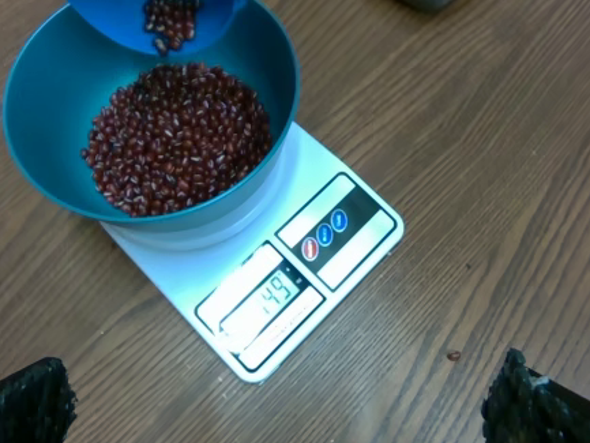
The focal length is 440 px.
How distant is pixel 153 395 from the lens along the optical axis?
28.2cm

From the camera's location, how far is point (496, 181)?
335 millimetres

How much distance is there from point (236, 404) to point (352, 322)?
0.09 metres

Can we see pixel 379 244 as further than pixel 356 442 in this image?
Yes

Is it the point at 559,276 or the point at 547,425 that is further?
the point at 559,276

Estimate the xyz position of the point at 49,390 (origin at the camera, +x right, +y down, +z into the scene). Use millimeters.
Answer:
(-49, 34, 87)

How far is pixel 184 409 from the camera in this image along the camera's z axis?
27.9cm

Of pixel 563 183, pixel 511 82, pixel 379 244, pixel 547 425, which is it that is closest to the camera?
pixel 547 425

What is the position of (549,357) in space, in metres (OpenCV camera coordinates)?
(0.167, 0.089, 0.289)

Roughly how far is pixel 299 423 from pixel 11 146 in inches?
9.07

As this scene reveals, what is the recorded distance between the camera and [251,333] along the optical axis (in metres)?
0.28

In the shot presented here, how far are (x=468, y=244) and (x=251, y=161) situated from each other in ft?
0.54

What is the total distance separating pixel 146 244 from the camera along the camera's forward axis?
0.948ft

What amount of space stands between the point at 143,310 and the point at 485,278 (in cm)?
23.8

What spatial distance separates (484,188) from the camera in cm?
33.3

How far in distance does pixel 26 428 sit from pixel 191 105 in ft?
0.80

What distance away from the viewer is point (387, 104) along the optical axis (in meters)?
0.36

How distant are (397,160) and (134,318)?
0.736 feet

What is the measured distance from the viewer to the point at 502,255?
314 millimetres

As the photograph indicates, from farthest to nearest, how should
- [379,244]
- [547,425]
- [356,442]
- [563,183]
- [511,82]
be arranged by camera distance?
[511,82] > [563,183] > [379,244] > [356,442] > [547,425]

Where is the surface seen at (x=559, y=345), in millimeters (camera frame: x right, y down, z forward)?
(175, 82, 292)

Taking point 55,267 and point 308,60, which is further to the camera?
point 308,60

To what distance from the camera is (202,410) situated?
0.28 meters
